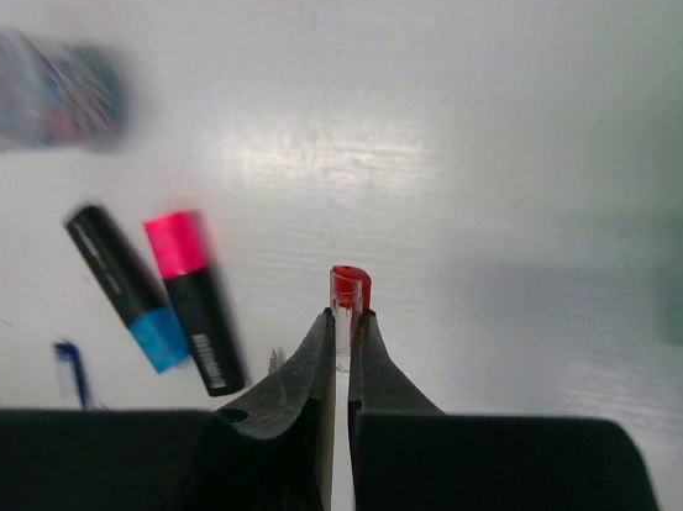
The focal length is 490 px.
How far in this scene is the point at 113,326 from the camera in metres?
0.303

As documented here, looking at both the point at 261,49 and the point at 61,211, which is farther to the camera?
the point at 61,211

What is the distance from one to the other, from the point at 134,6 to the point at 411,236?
18.9 cm

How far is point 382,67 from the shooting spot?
0.225 meters

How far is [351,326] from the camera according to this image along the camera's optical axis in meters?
0.131

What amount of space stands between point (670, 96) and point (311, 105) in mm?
156

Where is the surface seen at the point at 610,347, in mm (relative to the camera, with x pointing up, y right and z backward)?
(-42, 124, -214)

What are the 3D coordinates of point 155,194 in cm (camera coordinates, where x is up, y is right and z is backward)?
(3.4, -10.4, -27.6)

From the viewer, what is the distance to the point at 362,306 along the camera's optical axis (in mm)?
139

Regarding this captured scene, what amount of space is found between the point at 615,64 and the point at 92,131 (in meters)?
0.252

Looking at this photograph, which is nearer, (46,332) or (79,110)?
(79,110)

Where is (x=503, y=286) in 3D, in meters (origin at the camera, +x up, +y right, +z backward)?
(-0.015, 0.076, -0.225)

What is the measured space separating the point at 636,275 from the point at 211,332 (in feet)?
0.696

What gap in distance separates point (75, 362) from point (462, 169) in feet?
0.881

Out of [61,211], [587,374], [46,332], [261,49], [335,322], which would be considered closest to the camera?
[335,322]

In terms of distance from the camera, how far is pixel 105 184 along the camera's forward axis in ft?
0.937

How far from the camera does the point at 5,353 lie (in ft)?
1.107

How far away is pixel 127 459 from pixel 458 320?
215mm

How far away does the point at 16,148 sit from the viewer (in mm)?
243

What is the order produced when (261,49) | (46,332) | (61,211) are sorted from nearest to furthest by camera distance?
(261,49)
(61,211)
(46,332)

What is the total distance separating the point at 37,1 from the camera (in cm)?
27.7

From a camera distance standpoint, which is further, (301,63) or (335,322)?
(301,63)

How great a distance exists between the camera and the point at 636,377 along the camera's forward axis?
213 millimetres
